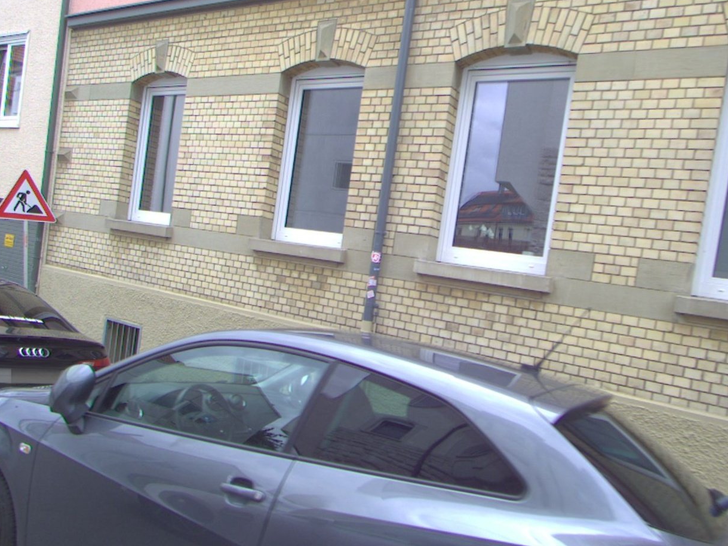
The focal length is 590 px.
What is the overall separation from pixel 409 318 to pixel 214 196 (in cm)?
322

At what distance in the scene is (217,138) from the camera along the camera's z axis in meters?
7.61

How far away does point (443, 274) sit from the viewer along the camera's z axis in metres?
5.56

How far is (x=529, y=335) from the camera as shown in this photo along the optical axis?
5.17 meters

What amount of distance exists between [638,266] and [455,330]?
1.72 metres

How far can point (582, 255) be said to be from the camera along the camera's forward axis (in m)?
4.94

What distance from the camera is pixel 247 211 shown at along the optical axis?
7227mm

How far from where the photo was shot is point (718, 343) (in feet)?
14.2

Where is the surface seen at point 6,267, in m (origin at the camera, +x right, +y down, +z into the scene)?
(-6.24, -0.07, 10.69)

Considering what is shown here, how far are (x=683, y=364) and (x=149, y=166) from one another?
7633 mm

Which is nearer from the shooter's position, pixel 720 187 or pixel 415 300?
pixel 720 187

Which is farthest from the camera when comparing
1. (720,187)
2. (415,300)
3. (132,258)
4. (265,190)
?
(132,258)

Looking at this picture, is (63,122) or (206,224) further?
(63,122)

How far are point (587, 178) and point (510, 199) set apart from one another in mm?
6070

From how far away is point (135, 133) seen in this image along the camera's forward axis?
8.82 meters

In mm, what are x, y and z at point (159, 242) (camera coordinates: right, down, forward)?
(-2735, -384, 8122)

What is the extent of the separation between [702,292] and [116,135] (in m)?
7.83

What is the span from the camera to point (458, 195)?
5.93 meters

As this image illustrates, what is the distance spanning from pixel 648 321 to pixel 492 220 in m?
6.66

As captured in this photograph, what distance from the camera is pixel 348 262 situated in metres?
6.30

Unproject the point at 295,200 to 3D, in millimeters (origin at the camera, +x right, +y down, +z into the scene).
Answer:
(-858, -874, 7543)

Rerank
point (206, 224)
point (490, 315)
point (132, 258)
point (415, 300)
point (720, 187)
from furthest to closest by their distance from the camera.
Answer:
point (132, 258) → point (206, 224) → point (415, 300) → point (490, 315) → point (720, 187)

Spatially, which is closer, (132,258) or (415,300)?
(415,300)
